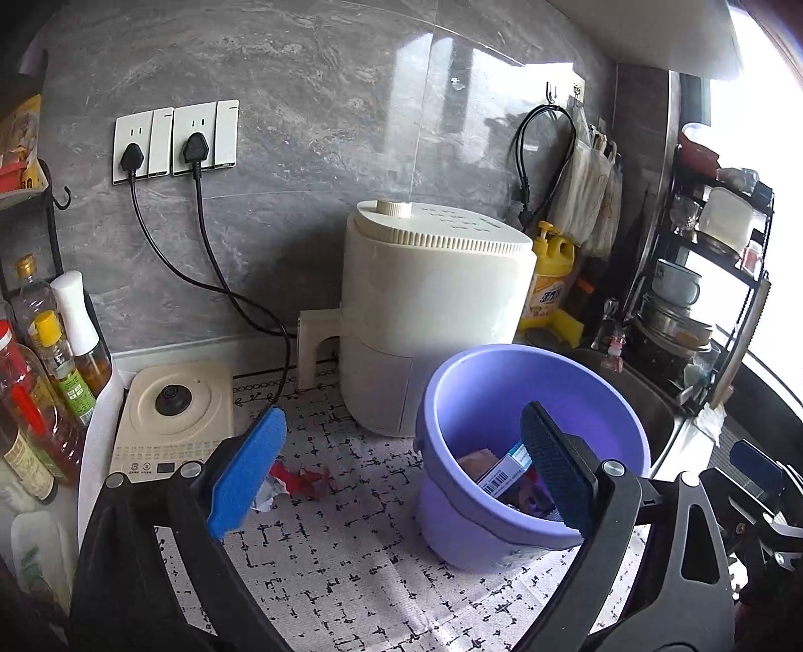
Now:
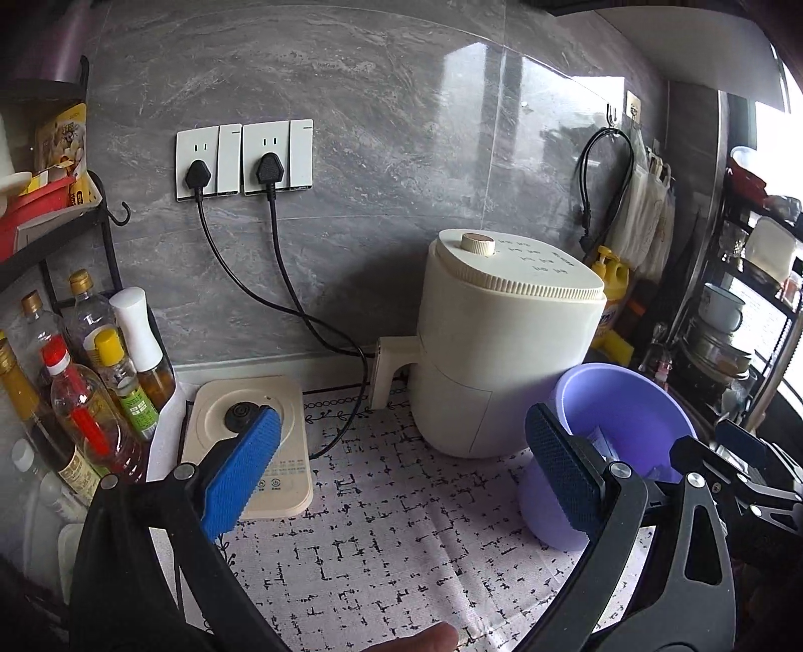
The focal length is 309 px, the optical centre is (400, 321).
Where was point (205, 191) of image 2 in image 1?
[137, 173]
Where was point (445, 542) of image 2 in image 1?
[377, 527]
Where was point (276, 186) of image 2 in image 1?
[202, 165]
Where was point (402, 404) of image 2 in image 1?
[333, 385]
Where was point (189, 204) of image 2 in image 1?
[124, 187]
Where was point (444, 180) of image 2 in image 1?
[368, 155]
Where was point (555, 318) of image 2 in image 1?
[477, 275]
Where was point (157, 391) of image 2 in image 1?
[95, 378]
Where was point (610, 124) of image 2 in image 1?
[550, 101]
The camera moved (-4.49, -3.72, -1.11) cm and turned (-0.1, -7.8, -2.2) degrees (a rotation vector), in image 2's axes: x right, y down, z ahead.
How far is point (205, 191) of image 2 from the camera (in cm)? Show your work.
Same point in image 1: (137, 173)
Lens distortion: too large to triangulate
Depth by eye ~ 29.2 cm
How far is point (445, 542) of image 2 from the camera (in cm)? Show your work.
Same point in image 1: (377, 527)
Lens distortion: too large to triangulate
Depth by eye ~ 27.6 cm
